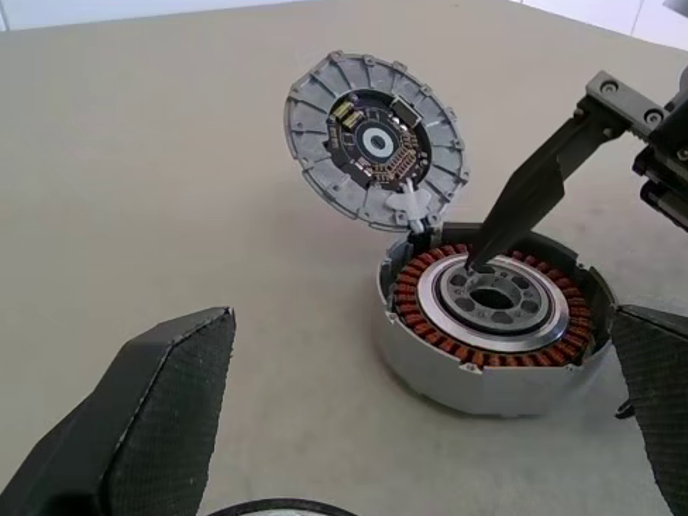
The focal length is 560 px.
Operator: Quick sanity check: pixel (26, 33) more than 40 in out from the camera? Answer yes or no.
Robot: No.
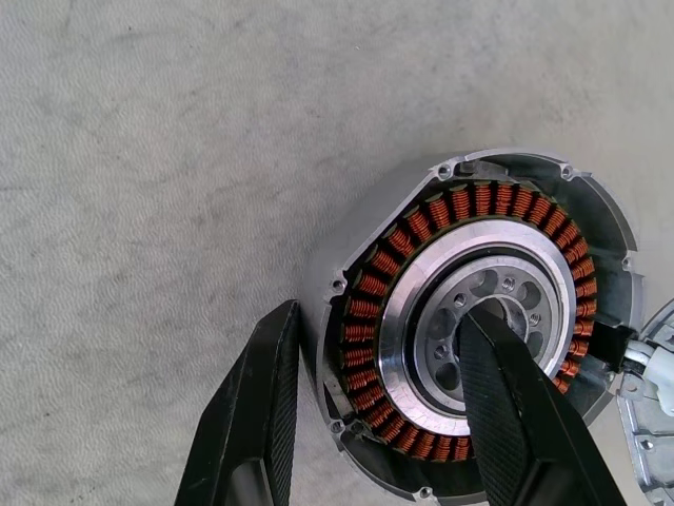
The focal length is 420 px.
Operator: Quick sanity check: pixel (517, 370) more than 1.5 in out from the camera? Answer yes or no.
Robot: Yes.
